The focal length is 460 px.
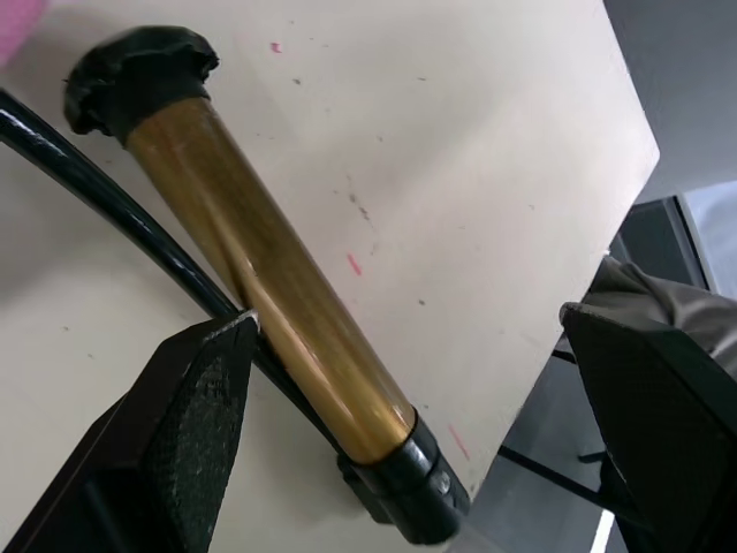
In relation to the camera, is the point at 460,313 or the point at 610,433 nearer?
the point at 610,433

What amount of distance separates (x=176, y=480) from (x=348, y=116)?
189 millimetres

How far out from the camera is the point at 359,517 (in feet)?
0.61

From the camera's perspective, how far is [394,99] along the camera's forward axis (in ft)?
0.79

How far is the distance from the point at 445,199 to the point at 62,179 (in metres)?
0.19

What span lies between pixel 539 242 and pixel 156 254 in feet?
0.85

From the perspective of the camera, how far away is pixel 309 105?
0.672 ft

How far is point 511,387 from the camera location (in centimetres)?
26.9

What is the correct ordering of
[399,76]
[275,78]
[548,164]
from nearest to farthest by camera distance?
[275,78]
[399,76]
[548,164]

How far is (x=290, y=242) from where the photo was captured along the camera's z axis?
143mm

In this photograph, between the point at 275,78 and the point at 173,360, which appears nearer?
the point at 173,360

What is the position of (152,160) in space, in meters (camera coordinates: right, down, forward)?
(-0.062, -0.033, 0.130)

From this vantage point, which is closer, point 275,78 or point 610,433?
point 610,433

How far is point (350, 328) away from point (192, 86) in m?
0.09

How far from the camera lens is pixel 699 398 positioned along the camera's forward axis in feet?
0.21

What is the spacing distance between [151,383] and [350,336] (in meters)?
0.09

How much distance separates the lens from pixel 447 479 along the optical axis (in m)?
0.16

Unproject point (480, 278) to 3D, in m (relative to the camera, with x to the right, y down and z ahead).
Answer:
(0.067, 0.002, 0.267)

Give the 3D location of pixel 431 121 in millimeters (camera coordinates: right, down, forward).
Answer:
(37, -88, 259)

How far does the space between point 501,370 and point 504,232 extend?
8.7 cm

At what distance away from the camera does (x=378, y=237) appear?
0.721ft

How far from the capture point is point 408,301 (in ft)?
0.74

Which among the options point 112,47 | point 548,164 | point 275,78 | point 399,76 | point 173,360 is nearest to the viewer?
point 173,360
